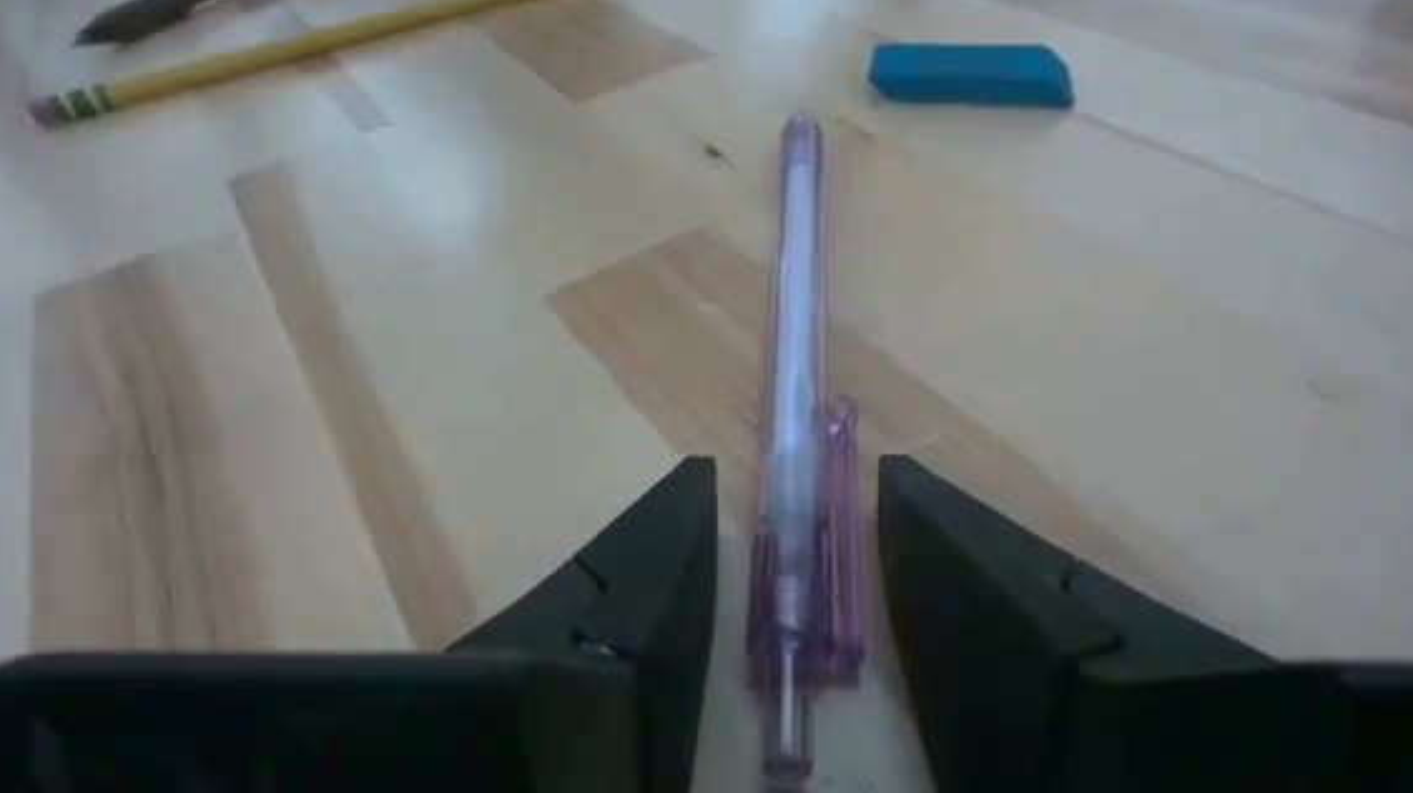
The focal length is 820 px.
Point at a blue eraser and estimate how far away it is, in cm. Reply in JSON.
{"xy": [922, 71], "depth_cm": 19.4}
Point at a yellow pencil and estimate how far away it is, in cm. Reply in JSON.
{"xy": [79, 104], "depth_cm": 22.4}
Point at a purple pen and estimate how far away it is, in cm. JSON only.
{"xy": [804, 623], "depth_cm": 9.7}
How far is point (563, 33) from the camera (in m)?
0.244
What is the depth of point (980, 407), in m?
0.126
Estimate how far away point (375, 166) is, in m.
0.193
